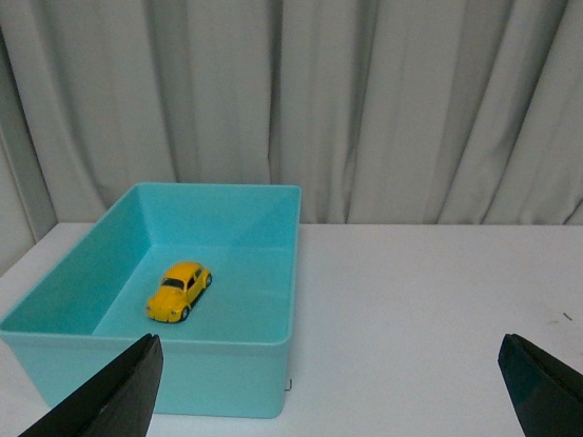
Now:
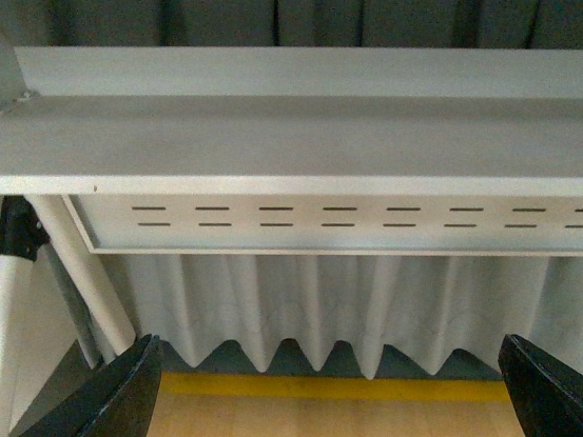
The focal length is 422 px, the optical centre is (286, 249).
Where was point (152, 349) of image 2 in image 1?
on the gripper
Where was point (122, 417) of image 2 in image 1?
on the gripper
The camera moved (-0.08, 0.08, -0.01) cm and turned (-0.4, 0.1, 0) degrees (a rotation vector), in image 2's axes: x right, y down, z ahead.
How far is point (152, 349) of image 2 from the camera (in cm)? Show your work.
In image 1: it moves with the camera, so can't triangulate
Depth ≈ 9.3 cm
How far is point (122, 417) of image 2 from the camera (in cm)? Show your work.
In image 1: it moves with the camera, so can't triangulate
Depth ≈ 8.0 cm
